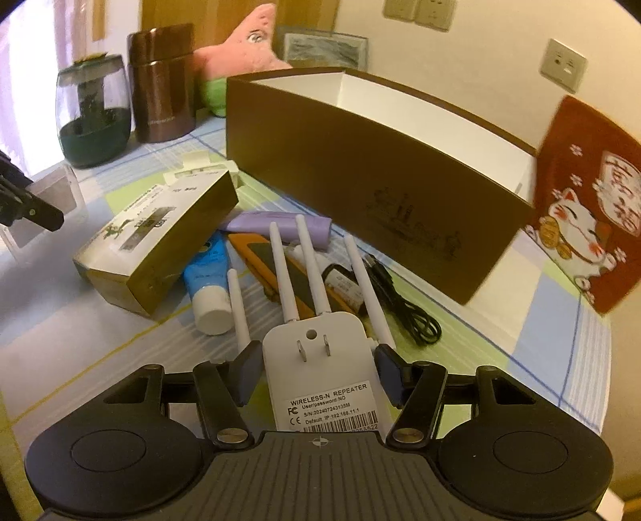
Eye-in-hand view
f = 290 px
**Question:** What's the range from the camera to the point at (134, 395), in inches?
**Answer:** Roughly 2.8 in.

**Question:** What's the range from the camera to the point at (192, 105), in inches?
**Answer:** Roughly 15.9 in.

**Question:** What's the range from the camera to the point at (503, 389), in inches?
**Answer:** Roughly 2.9 in.

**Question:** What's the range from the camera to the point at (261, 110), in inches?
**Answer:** Roughly 11.0 in.

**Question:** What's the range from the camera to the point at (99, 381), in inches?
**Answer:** Roughly 5.9 in.

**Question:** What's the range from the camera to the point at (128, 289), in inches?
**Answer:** Roughly 6.4 in.

